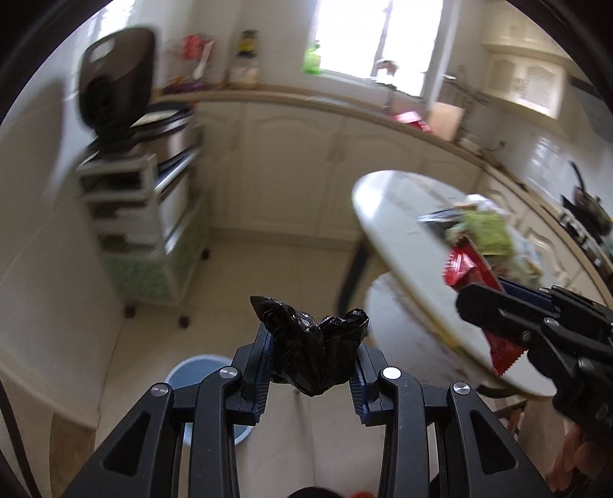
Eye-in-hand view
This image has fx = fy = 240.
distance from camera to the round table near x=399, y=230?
31.0 cm
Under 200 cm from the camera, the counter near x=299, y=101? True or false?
True
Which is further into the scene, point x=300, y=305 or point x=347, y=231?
Point x=347, y=231
